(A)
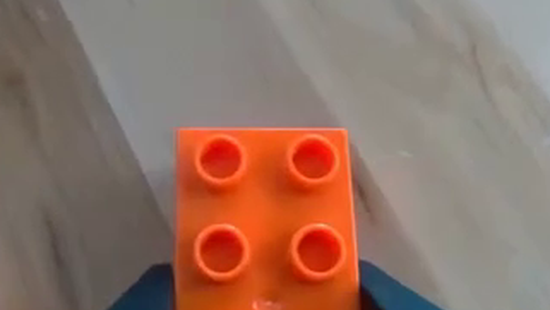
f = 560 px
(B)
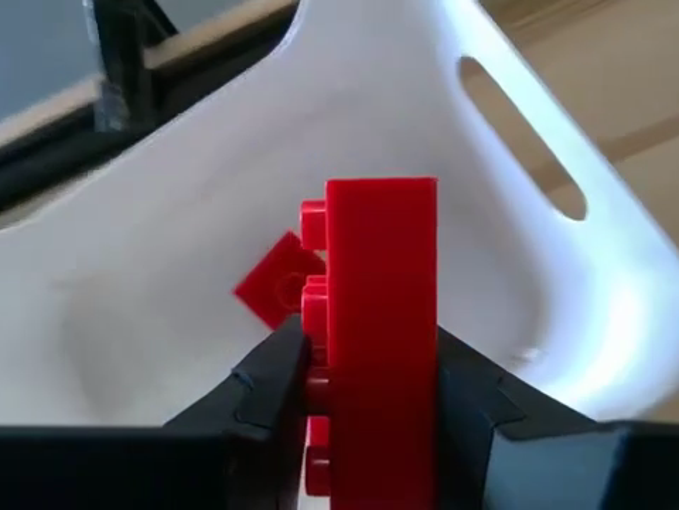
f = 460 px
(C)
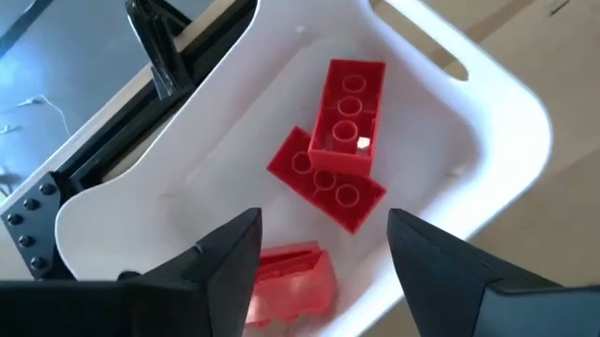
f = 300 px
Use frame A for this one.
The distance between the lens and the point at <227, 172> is 0.096 m.
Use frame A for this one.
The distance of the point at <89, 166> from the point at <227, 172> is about 0.040 m.
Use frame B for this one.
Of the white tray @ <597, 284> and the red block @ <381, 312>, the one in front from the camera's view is the red block.
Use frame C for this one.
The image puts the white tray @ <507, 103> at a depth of 0.112 m.
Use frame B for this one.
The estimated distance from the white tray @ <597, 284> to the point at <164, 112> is 0.172 m.
